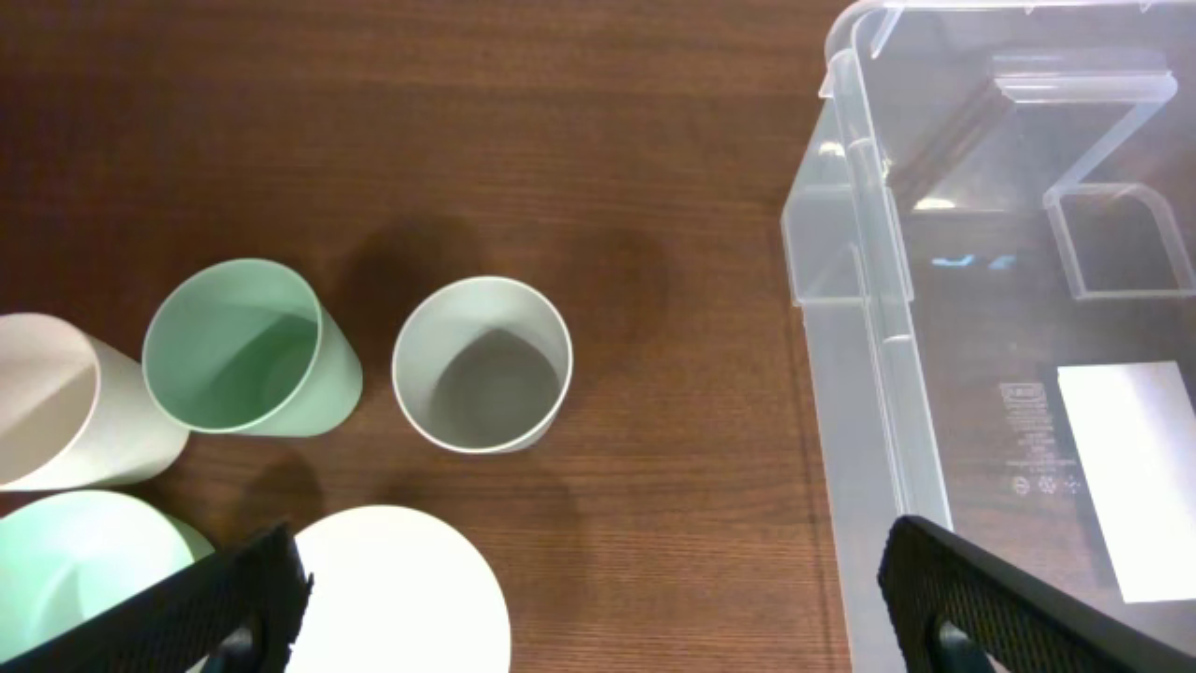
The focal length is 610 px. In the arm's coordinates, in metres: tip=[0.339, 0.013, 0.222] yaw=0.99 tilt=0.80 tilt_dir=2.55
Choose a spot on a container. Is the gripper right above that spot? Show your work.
Container: at (991, 215)
Spot straight below the gripper: (594, 552)
Error right in the image ~ 0.247 m
Error up in the image ~ 0.201 m
Image right, in the arm's axes = (cos(yaw), sin(yaw)) = (cos(0.99), sin(0.99)) = (0.549, 0.836)
Image up, in the arm's axes = (-sin(yaw), cos(yaw)) = (-0.836, 0.549)
Move = error right * image right + error up * image up = 0.247 * (0.549, 0.836) + 0.201 * (-0.836, 0.549) = (-0.032, 0.317) m
Goal = tip + move = (0.339, 0.013) + (-0.032, 0.317) = (0.307, 0.330) m
Length of the move = sqrt((-0.032)**2 + 0.317**2) = 0.319 m
Lined up (within 0.02 m)? 0.319 >= 0.02, so no
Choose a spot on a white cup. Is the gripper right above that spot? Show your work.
White cup: at (483, 348)
Spot straight below the gripper: (594, 552)
Error right in the image ~ -0.062 m
Error up in the image ~ 0.106 m
Image right, in the arm's axes = (cos(yaw), sin(yaw)) = (cos(0.99), sin(0.99)) = (0.549, 0.836)
Image up, in the arm's axes = (-sin(yaw), cos(yaw)) = (-0.836, 0.549)
Move = error right * image right + error up * image up = -0.062 * (0.549, 0.836) + 0.106 * (-0.836, 0.549) = (-0.123, 0.006) m
Goal = tip + move = (0.339, 0.013) + (-0.123, 0.006) = (0.216, 0.019) m
Length of the move = sqrt((-0.123)**2 + 0.006**2) = 0.123 m
Lined up (within 0.02 m)? 0.123 >= 0.02, so no
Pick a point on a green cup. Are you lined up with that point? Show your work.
Green cup: at (251, 365)
Spot straight below the gripper: (594, 552)
Error right in the image ~ -0.184 m
Error up in the image ~ 0.092 m
Image right, in the arm's axes = (cos(yaw), sin(yaw)) = (cos(0.99), sin(0.99)) = (0.549, 0.836)
Image up, in the arm's axes = (-sin(yaw), cos(yaw)) = (-0.836, 0.549)
Move = error right * image right + error up * image up = -0.184 * (0.549, 0.836) + 0.092 * (-0.836, 0.549) = (-0.178, -0.103) m
Goal = tip + move = (0.339, 0.013) + (-0.178, -0.103) = (0.161, -0.090) m
Length of the move = sqrt((-0.178)**2 + (-0.103)**2) = 0.206 m
Lined up (within 0.02 m)? 0.206 >= 0.02, so no
